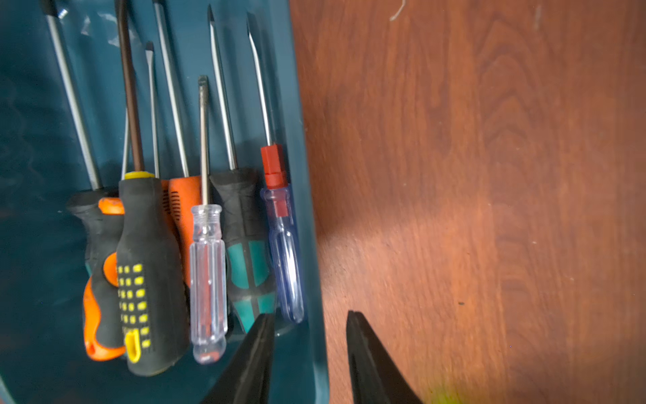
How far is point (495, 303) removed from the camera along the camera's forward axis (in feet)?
0.488

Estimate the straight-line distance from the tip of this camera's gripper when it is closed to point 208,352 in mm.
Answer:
61

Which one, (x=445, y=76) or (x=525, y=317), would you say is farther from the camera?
(x=525, y=317)

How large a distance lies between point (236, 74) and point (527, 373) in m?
0.265

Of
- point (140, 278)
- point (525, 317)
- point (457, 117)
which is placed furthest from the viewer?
point (525, 317)

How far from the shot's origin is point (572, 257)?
13.9 cm

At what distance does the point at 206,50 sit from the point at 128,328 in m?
0.137

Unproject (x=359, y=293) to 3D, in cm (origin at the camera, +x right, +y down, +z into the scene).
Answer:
(3.0, 5.9, 15.4)

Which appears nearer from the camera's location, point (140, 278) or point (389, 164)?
point (140, 278)

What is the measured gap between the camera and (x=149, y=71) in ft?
0.424

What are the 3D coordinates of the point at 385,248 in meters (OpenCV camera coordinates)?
(0.046, 0.029, 0.146)

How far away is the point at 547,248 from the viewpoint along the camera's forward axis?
139 millimetres

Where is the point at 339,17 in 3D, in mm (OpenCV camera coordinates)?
(13, -90, 120)

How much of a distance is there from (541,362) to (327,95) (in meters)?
0.221

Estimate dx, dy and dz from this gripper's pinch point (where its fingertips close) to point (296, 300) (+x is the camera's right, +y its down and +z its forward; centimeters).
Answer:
(-1.1, 0.4, 3.5)

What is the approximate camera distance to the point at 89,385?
0.440 feet

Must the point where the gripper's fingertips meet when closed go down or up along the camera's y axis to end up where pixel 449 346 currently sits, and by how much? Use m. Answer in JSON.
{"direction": "down", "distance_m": 0.045}

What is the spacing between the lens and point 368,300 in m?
0.154

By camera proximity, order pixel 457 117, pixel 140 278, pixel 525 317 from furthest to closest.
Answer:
1. pixel 525 317
2. pixel 457 117
3. pixel 140 278

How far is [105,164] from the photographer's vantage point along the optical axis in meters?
0.143

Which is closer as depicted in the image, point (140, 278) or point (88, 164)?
point (140, 278)

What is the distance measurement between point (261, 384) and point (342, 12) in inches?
6.10

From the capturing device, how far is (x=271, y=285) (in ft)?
0.420

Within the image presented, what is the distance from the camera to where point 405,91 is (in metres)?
0.125

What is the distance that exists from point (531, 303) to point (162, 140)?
25.4 cm

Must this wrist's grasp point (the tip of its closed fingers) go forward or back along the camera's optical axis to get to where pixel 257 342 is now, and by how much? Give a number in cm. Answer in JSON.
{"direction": "back", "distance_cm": 2.2}

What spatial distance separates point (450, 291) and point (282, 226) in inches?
4.66
